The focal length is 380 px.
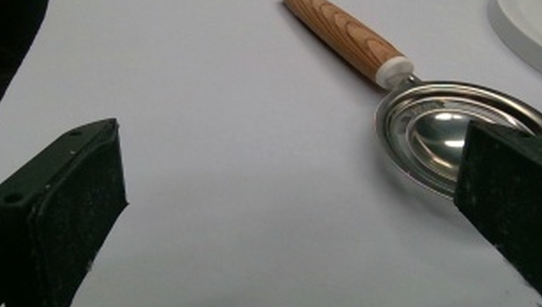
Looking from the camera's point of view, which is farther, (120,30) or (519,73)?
(120,30)

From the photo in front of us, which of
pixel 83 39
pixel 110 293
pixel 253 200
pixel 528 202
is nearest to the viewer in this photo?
pixel 528 202

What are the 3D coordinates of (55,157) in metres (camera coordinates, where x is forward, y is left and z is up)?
(0.078, 0.045, -0.001)

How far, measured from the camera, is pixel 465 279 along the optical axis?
0.132 metres

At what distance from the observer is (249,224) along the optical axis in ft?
0.479

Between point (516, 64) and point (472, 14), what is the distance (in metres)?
0.058

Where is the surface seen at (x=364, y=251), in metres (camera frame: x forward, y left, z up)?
(0.139, -0.033, -0.034)

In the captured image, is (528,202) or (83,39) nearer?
(528,202)

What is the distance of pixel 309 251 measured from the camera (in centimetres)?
13.9

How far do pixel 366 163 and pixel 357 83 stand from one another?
0.056m

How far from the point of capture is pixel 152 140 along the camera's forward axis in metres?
0.176

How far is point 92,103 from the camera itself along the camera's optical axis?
193mm

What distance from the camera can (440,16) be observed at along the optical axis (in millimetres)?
253

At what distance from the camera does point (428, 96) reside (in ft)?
0.569

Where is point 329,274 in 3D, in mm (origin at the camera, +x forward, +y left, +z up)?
(133, -19, -41)

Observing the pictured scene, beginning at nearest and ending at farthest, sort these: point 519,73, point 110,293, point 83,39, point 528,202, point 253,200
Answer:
point 528,202 < point 110,293 < point 253,200 < point 519,73 < point 83,39

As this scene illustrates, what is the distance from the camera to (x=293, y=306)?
12.6cm

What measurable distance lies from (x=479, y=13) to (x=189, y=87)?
198 mm

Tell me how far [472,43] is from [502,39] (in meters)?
0.018

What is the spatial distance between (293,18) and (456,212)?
163 mm

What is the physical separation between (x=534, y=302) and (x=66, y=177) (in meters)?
0.141

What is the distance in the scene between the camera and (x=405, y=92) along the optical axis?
0.172m

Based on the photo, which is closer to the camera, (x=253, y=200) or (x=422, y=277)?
(x=422, y=277)
